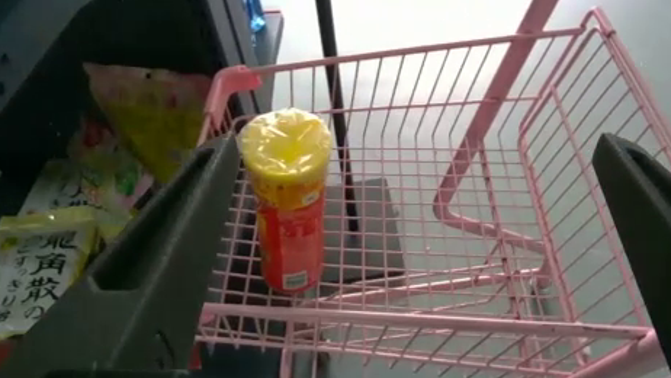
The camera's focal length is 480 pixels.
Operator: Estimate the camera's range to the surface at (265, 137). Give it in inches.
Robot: approximately 14.7 inches
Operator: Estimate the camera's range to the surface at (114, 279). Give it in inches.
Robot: approximately 3.3 inches
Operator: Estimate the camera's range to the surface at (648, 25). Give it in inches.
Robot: approximately 71.6 inches
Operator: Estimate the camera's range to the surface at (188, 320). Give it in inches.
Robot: approximately 3.7 inches
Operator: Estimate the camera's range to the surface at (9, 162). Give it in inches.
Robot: approximately 31.0 inches
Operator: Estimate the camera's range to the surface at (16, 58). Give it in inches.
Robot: approximately 11.9 inches
